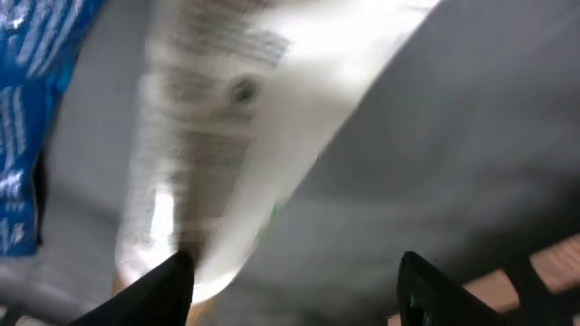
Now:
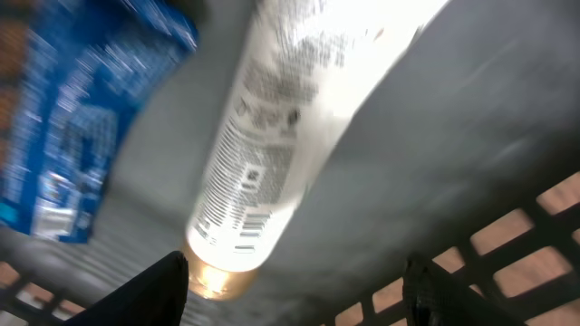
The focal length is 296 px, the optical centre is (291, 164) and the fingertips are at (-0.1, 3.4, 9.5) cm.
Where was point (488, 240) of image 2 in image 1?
[554, 261]
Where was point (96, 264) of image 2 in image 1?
[57, 275]
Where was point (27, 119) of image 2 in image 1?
out of view
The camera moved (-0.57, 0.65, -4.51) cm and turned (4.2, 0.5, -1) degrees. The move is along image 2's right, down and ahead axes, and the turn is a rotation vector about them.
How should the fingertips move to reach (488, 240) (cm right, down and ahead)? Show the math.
Same point in image 1: (554, 261)
Lens distortion: small
Corrected for the turn = (554, 261) rotated by (-4.2, -0.5, 1) degrees = (555, 290)
Disparity in x = 555 − 488 = 67 px
Pixels from centre = 555 − 291 = 264 px
Depth = (focal length × move right − pixels from centre × move ahead) ÷ disparity = (296 × (-0.57) − 264 × (-4.51)) ÷ 67 = (-168.72 − (-1190.64)) ÷ 67 = 1021.92 ÷ 67 = 15.3 cm
Right of the camera ≈ 10.4 cm
Down from the camera ≈ 4.0 cm
From the fingertips = (right, down, depth) − fingertips = (10.4, 4.0, 15.3) − (-0.1, 3.4, 9.5) = (10.5, 0.6, 5.8) cm
Between the fingers? no
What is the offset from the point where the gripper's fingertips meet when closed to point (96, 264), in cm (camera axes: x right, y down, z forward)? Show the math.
Same point in image 1: (57, 275)
Lens distortion: small
Corrected for the turn = (57, 275) rotated by (-4.2, -0.5, 1) degrees = (43, 297)
Disparity in x = 43 − 96 = -53 px
Pixels from centre = 43 − 291 = -248 px
Depth = (focal length × move right − pixels from centre × move ahead) ÷ disparity = (296 × (-0.57) − (-248) × (-4.51)) ÷ (-53) = (-168.72 − 1118.48) ÷ (-53) = -1287.2 ÷ (-53) = 24.3 cm
Right of the camera ≈ -16.2 cm
Down from the camera ≈ 8.4 cm
From the fingertips = (right, down, depth) − fingertips = (-16.2, 8.4, 24.3) − (-0.1, 3.4, 9.5) = (-16.1, 5.0, 14.8) cm
Between the fingers? no
